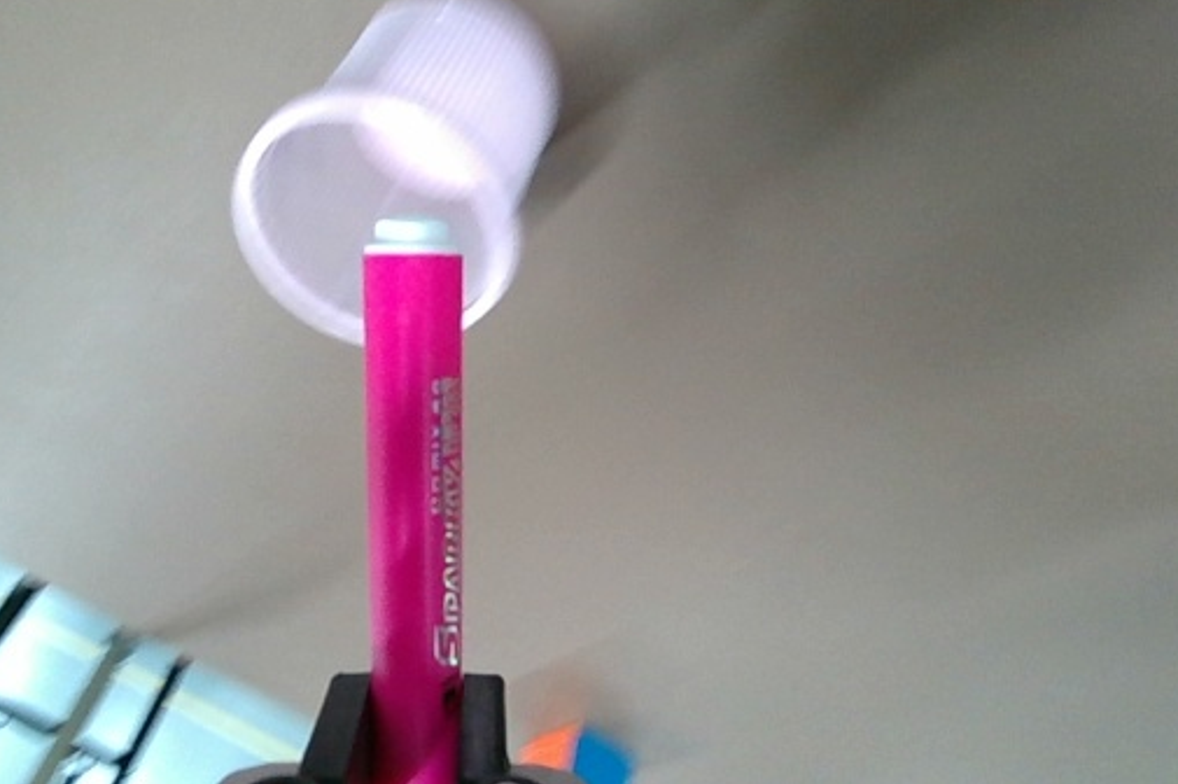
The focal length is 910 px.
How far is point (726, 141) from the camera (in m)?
0.33
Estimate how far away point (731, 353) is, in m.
0.40
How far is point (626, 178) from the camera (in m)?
0.35
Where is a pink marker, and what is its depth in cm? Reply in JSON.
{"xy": [414, 271], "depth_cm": 13.0}
